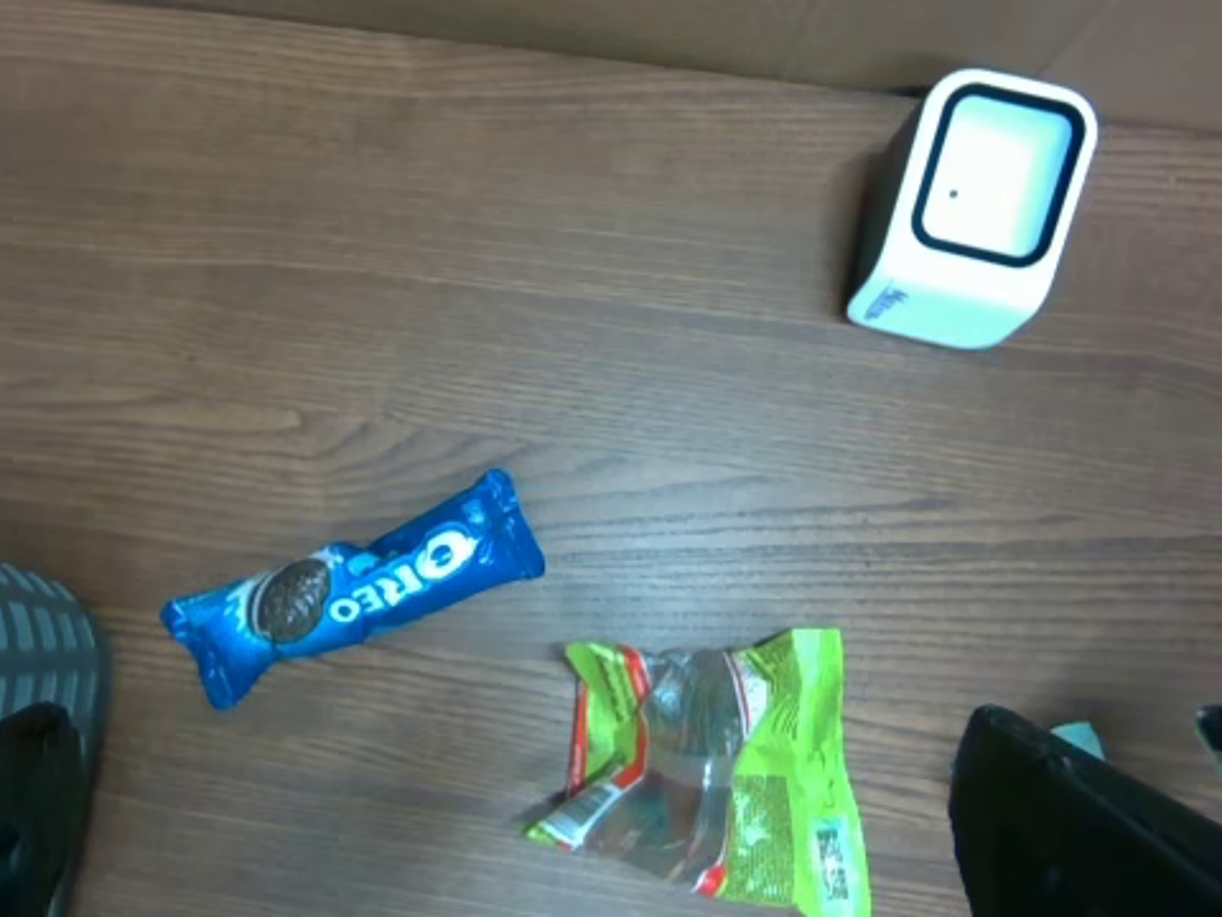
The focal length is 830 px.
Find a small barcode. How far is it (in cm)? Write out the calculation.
Location: (589, 803)
Endpoints: (557, 837), (603, 782)
Span in pixels = sqrt((603 - 557)^2 + (837 - 782)^2) = 72 px
Physical span: about 3.4 cm
Distance from the camera = focal length * physical span / span in pixels = 830 * 3.4 / 72 = 39.2 cm
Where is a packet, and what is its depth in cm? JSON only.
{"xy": [709, 798], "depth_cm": 38.6}
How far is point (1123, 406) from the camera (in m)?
0.477
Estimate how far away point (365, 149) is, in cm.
50.5
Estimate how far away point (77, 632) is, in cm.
39.5
